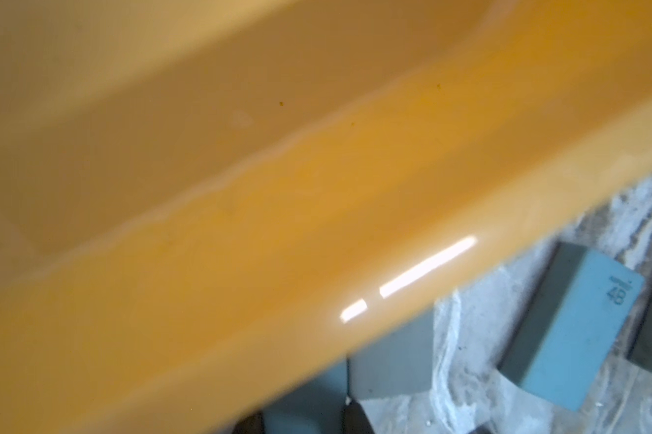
Q1. After a pan to centre the blue-grey eraser at (x=588, y=290) that goes twice as far as needed, on which side of centre does the blue-grey eraser at (x=588, y=290) end up, right or left?
A1. left

Q2. If a reach ended at the grey eraser at (x=391, y=368) instead of the blue-grey eraser at (x=588, y=290), which way must the arm go to fix it, left or right?
A2. right

Q3. If you index the photo as a matrix with rows counted from the top, does the grey eraser at (x=391, y=368) sit in an earlier row than the blue-grey eraser at (x=588, y=290)?
A3. no

Q4. Reading the photo row by row from the top, which of the blue-grey eraser at (x=588, y=290) or the grey eraser at (x=391, y=368) would you reach first?
A4. the blue-grey eraser

